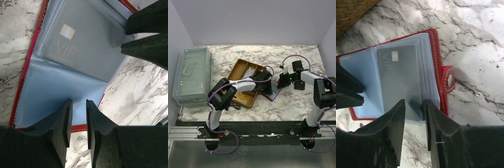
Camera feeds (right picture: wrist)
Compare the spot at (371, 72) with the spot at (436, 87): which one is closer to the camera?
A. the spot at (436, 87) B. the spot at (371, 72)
A.
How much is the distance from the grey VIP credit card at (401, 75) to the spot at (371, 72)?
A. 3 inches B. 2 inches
B.
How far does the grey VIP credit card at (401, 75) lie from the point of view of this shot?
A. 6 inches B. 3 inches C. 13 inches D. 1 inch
A.
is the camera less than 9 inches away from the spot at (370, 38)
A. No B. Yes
B.
